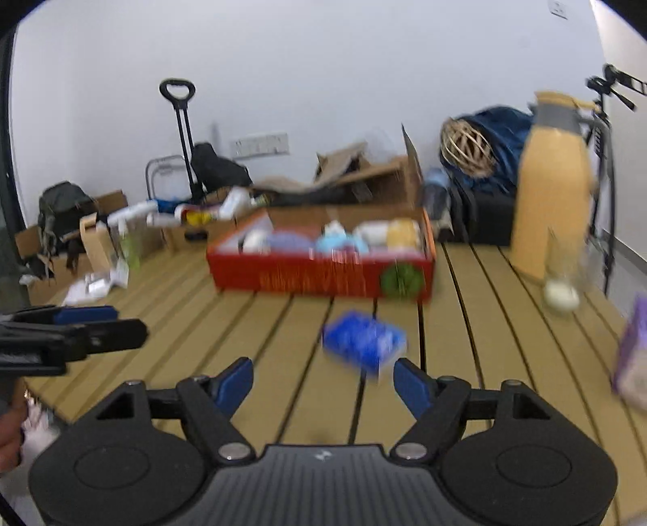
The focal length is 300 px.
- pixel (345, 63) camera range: 866 mm.
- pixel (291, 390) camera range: 278 mm.
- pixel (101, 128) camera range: 1124 mm.
